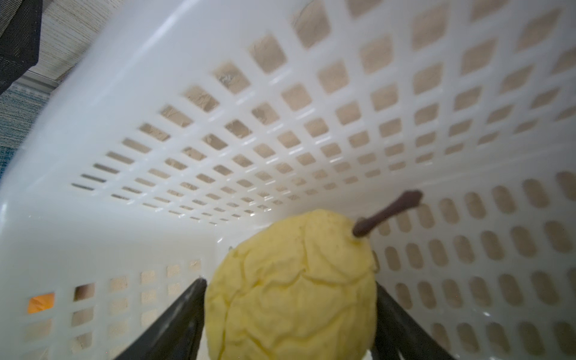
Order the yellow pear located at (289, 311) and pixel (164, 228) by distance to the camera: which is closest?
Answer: the yellow pear located at (289, 311)
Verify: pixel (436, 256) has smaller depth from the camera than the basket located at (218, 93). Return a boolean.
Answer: false
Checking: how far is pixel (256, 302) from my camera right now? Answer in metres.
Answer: 0.067m
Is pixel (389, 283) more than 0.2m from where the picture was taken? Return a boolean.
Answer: false
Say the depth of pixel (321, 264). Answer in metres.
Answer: 0.070m
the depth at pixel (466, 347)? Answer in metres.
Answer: 0.085m
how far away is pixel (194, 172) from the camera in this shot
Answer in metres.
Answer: 0.082m
